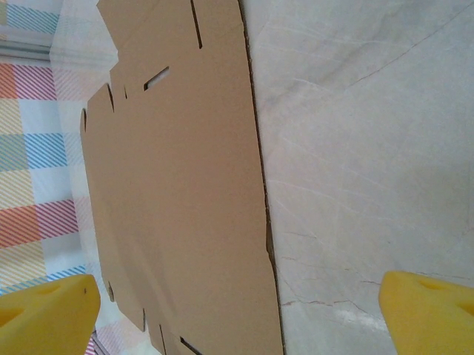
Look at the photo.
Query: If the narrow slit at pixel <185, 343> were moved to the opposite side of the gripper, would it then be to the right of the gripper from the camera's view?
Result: Yes
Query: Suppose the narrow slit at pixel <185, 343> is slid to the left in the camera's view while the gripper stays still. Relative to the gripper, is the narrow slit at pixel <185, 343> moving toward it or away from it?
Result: Away from it
